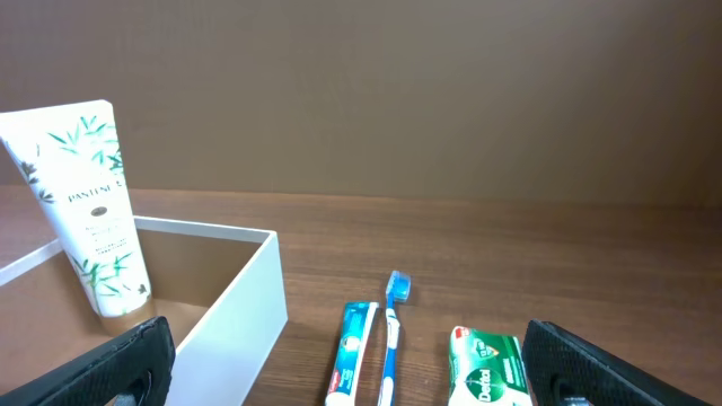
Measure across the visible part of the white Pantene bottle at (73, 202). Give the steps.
Actual size ≈ 18.0 cm
Edge pixels: (53, 107), (96, 311)
Size in pixels = √((96 - 53)² + (311 - 107)²) = 208 px
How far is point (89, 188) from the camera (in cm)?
29.4
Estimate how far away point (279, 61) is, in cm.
54.9
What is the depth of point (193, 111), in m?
0.600
